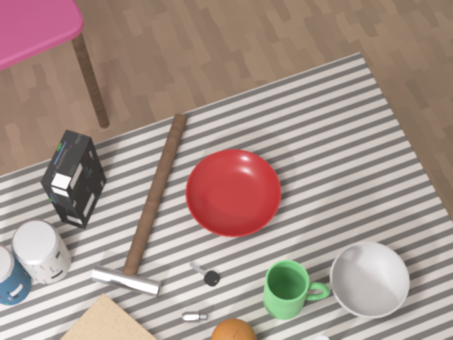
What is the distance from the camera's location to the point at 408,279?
127.4 centimetres

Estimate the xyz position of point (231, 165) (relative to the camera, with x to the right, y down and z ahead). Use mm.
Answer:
(9, -8, 1400)

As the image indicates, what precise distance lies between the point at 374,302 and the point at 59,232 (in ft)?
1.765

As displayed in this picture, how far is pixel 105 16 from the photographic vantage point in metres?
2.304

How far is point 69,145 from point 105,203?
0.173 m

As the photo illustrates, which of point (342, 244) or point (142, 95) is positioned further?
point (142, 95)

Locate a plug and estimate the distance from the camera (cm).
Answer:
(194, 316), 128.0 cm

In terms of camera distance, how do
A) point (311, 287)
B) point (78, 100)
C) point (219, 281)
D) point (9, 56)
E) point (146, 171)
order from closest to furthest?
1. point (311, 287)
2. point (219, 281)
3. point (146, 171)
4. point (9, 56)
5. point (78, 100)

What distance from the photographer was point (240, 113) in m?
1.456

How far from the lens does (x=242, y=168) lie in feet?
4.591

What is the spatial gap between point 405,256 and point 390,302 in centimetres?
9.0

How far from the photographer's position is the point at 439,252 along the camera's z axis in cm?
133.9

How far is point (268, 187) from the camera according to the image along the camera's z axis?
1379mm

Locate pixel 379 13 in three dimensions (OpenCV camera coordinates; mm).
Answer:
(439, -447, 2295)

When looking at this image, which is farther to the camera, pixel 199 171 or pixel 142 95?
pixel 142 95

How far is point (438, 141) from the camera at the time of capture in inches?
83.46

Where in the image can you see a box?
(74, 179)

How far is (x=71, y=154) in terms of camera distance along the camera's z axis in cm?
123.9

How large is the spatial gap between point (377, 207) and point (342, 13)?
1058 mm
